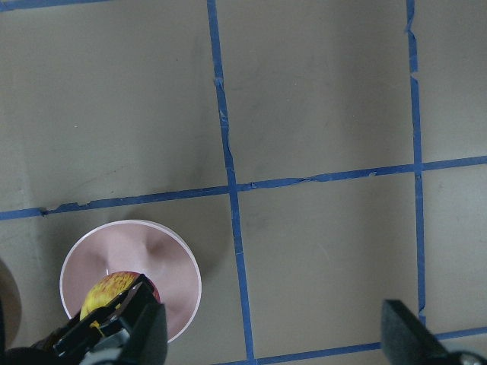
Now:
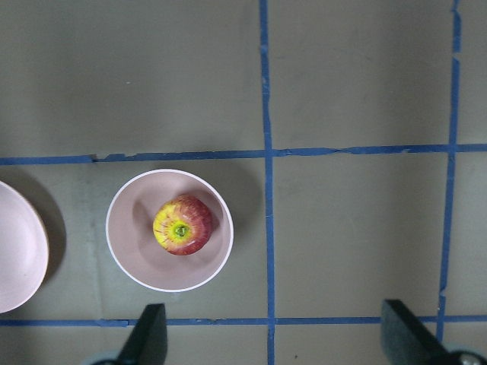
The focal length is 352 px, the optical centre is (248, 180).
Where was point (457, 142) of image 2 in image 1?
[423, 161]
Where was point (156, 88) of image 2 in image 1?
[105, 130]
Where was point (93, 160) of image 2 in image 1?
[43, 213]
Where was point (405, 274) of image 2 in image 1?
[384, 298]
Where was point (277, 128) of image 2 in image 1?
[239, 162]
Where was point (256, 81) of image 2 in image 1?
[213, 115]
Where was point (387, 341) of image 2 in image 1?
on the gripper
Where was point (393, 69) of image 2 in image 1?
[352, 93]
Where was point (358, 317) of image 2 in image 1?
[341, 347]
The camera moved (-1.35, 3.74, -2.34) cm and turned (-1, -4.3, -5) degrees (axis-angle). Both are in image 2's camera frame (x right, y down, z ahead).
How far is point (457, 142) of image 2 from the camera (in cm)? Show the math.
Same point in image 1: (423, 161)
Lens distortion: small
Corrected for the turn = (423, 161) rotated by (1, 4.3, 5) degrees = (459, 171)
Parallax in y = 171 - 142 = 29 px
Pixels from centre = 171 - 180 = -9 px
Depth = (focal length * move down - pixels from centre * move ahead) / parallax = (352 * 3.74 - (-9) * (-2.34)) / 29 = (1316.48 - 21.06) / 29 = 1295.42 / 29 = 44.7 cm
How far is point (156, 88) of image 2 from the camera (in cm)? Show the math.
Same point in image 1: (105, 130)
Lens distortion: small
Corrected for the turn = (105, 130) rotated by (1, 4.3, 5) degrees = (140, 114)
Parallax in y = 114 - 88 = 26 px
Pixels from centre = 114 - 180 = -66 px
Depth = (focal length * move down - pixels from centre * move ahead) / parallax = (352 * 3.74 - (-66) * (-2.34)) / 26 = (1316.48 - 154.44) / 26 = 1162.04 / 26 = 44.7 cm
